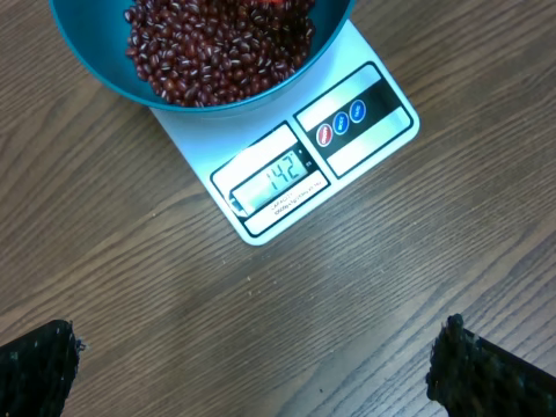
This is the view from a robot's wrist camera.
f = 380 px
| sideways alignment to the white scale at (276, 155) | right by 1.1cm |
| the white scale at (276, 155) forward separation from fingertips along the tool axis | 18.5cm |
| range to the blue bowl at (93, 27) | 22.4cm |
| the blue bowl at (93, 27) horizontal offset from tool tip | left by 10.0cm |
